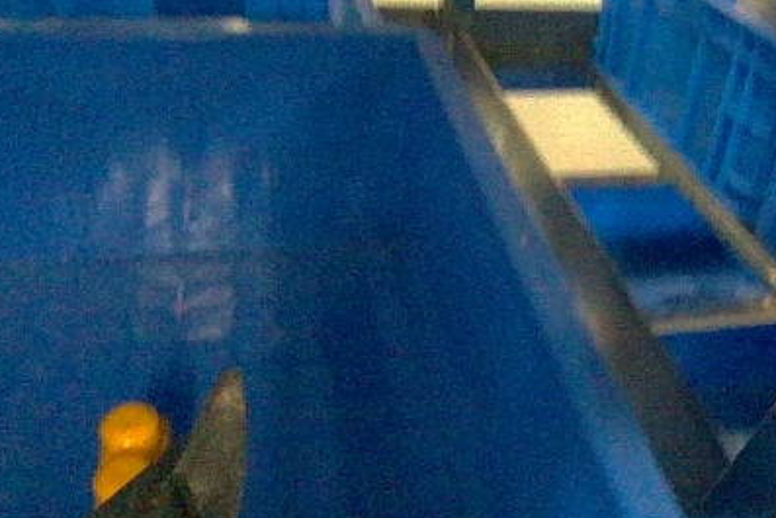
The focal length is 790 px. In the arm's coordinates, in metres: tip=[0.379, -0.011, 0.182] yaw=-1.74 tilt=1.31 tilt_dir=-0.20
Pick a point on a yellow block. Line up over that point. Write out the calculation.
Yellow block: pixel (128, 444)
Going straight down, the gripper lands: below the picture
Gap right in the picture ≈ -0.157 m
Gap up in the picture ≈ 0.156 m
Picture right, in the arm's axes = (cos(yaw), sin(yaw)) = (cos(-1.74), sin(-1.74)) = (-0.168, -0.986)
Picture up, in the arm's axes = (-sin(yaw), cos(yaw)) = (0.986, -0.168)
Move = gap right × picture right + gap up × picture up = -0.157 × (-0.168, -0.986) + 0.156 × (0.986, -0.168) = (0.180, 0.129) m
Goal = tip + move = (0.379, -0.011) + (0.180, 0.129) = (0.559, 0.118) m
Length of the move = √(0.180² + 0.129²) = 0.221 m
Lined up before the move (within 0.02 m)? 0.221 ≥ 0.02, so no
